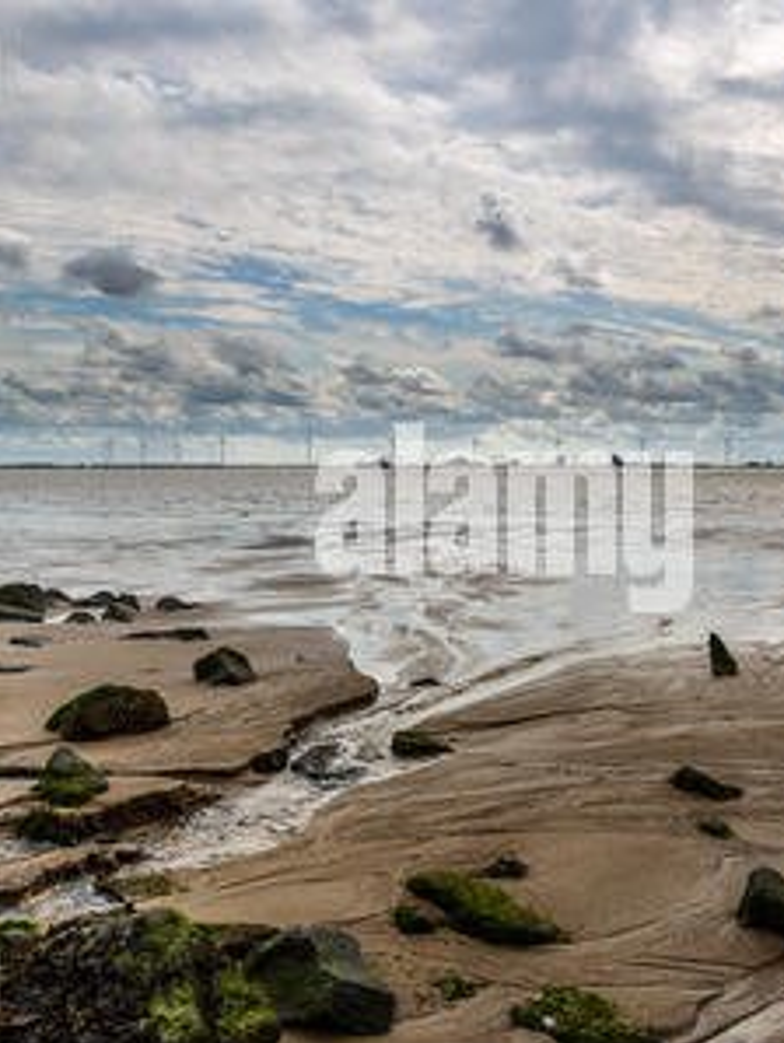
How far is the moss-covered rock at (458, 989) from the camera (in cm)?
506.6
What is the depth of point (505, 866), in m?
6.848
